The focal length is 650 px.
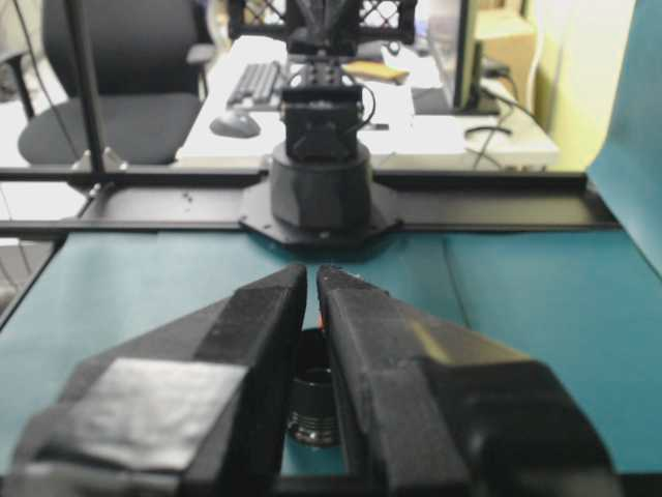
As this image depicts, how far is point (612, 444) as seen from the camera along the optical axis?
1.574 feet

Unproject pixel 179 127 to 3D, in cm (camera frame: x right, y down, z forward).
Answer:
(-48.3, -44.4, 189.7)

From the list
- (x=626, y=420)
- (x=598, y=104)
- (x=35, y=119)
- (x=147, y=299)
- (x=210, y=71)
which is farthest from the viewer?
(x=210, y=71)

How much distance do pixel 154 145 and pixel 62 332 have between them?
1.272 meters

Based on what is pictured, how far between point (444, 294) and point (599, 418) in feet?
0.677

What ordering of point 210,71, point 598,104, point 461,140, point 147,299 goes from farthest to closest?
1. point 210,71
2. point 598,104
3. point 461,140
4. point 147,299

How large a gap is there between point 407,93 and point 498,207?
2.034 ft

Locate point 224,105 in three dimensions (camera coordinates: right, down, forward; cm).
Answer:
(-24.1, -35.2, 130.8)

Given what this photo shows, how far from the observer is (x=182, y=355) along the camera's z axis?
70mm

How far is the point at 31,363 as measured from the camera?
561 mm

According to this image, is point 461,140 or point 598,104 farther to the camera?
point 598,104

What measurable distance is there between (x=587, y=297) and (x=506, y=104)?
0.774 meters

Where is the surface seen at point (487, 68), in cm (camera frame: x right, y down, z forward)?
(32.7, -47.9, 146.8)

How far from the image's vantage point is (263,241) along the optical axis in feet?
2.486

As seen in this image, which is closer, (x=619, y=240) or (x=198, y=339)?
(x=198, y=339)

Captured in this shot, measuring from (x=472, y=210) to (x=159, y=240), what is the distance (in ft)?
1.273

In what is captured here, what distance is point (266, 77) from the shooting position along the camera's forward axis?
1441 millimetres

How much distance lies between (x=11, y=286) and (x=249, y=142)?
21.00 inches

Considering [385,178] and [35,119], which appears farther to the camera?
[35,119]

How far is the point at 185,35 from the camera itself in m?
2.082

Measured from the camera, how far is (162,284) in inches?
26.58

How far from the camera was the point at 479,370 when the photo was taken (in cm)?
6.6

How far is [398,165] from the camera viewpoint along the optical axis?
1.077 meters
